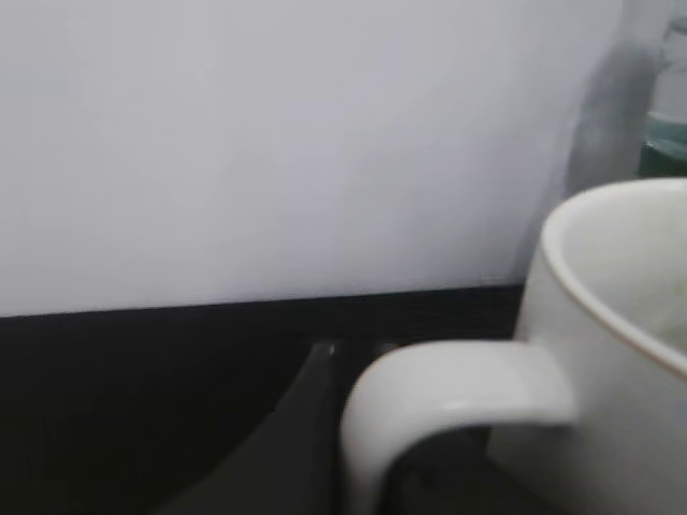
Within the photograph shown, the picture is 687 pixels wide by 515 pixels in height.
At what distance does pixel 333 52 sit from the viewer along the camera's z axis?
0.265 meters

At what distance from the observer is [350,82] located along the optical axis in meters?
0.274
